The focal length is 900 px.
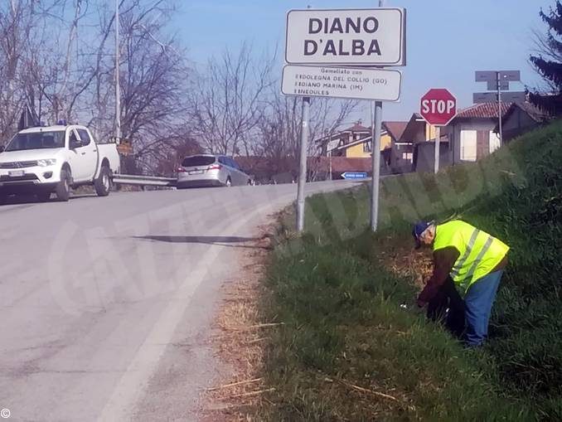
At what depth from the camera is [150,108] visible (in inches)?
1762

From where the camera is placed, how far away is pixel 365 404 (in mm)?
5879

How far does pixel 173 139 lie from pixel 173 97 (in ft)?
7.06

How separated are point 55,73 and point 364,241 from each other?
1080 inches

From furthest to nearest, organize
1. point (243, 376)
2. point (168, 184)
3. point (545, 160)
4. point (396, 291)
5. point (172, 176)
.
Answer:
point (172, 176), point (168, 184), point (545, 160), point (396, 291), point (243, 376)

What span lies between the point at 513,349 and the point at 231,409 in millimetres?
2572

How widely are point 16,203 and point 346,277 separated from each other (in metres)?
14.6

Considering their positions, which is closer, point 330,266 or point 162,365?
point 162,365

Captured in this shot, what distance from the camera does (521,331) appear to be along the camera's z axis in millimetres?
7738

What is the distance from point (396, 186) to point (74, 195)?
39.0ft

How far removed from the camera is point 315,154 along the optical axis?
5197 centimetres

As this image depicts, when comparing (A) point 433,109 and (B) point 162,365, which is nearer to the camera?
(B) point 162,365

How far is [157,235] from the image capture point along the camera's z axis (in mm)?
14242

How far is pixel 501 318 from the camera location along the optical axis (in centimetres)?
836

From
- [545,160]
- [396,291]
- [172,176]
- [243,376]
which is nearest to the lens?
[243,376]

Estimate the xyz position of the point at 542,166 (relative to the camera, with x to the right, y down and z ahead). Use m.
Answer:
(3.46, -0.59, 11.91)

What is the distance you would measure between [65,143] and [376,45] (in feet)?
40.7

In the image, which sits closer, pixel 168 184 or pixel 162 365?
pixel 162 365

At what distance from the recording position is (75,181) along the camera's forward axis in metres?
22.6

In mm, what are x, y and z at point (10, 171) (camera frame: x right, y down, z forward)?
(-6378, -938, 21219)

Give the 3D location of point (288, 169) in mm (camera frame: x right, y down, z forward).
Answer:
(439, -2309, 50156)

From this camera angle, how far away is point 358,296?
8484 millimetres

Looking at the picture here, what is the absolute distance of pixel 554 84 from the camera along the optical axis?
121 feet
